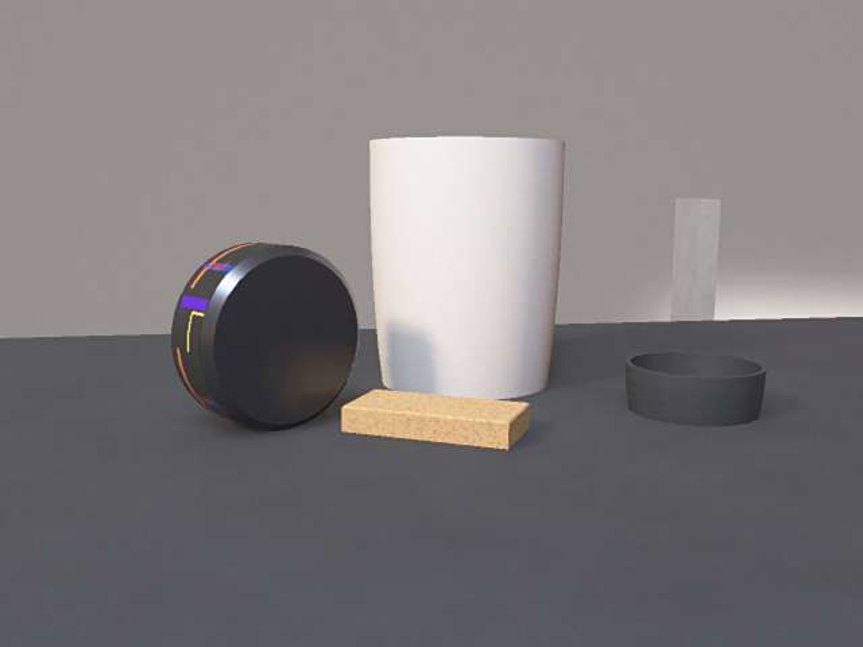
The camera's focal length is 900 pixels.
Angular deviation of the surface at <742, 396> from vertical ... 4°
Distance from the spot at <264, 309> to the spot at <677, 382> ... 0.19 metres
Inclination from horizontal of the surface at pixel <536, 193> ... 89°
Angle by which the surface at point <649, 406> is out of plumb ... 6°
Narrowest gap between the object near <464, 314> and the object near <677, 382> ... 0.05 metres
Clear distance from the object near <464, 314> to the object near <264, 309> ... 0.04 metres
